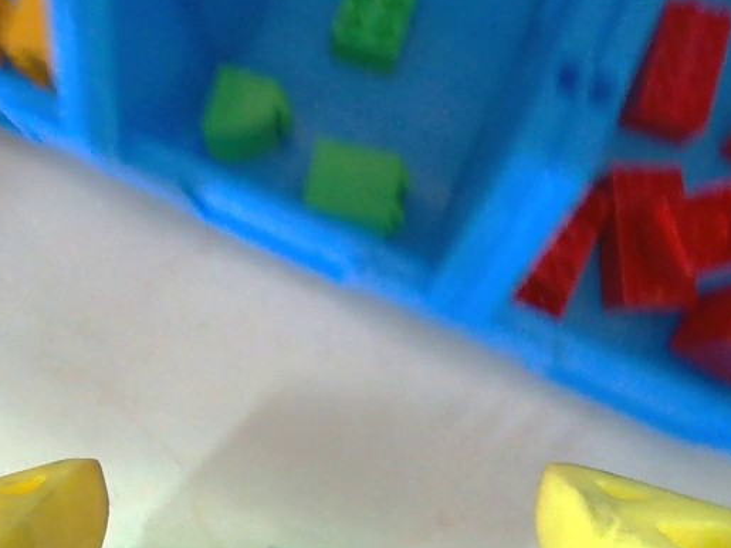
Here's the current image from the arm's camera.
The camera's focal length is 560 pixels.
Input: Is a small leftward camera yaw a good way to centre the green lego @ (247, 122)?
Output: yes
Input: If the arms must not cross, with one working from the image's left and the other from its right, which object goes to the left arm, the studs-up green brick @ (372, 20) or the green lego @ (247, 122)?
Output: the green lego
